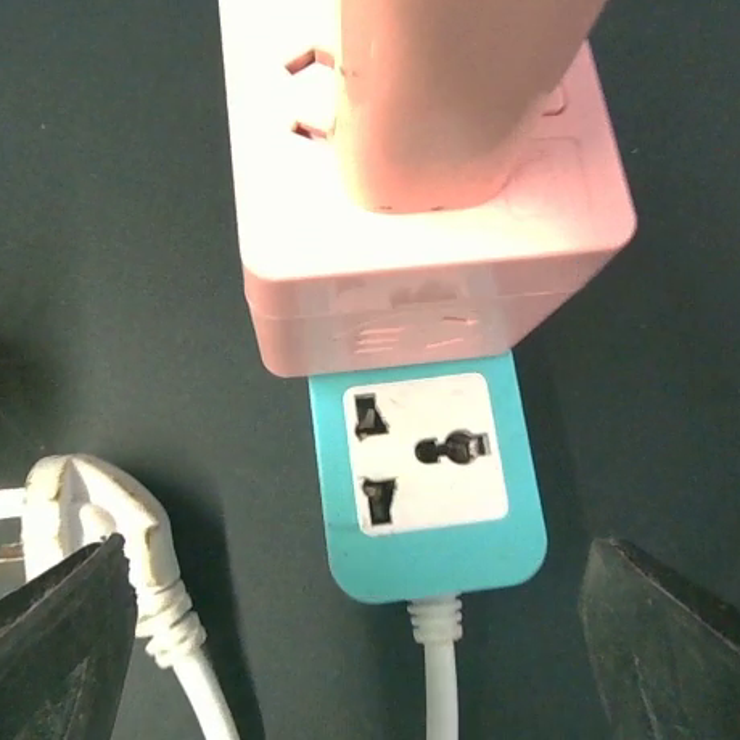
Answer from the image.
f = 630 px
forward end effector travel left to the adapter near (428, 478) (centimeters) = 4
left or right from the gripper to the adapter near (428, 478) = right
